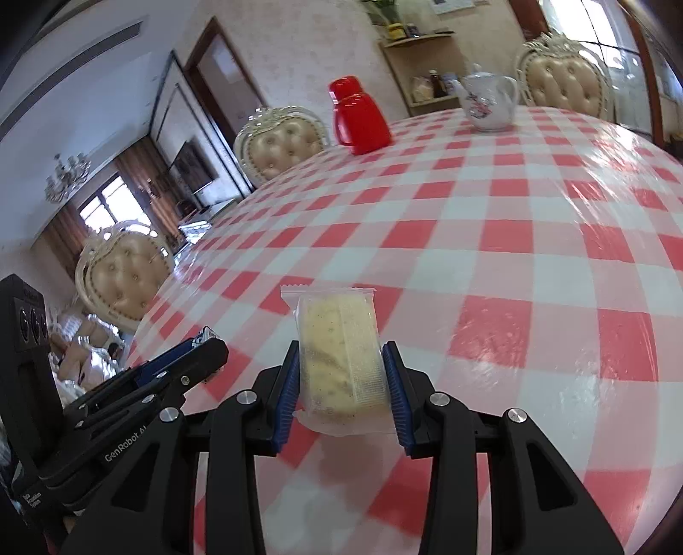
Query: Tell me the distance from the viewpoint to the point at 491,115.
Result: 42.5 cm
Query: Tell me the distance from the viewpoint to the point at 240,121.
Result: 232.2 cm
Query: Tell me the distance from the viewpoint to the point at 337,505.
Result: 11.3 cm
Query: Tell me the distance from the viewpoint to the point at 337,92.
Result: 58.2 cm
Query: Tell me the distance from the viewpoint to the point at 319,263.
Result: 32.0 cm
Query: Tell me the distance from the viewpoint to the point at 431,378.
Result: 15.6 cm
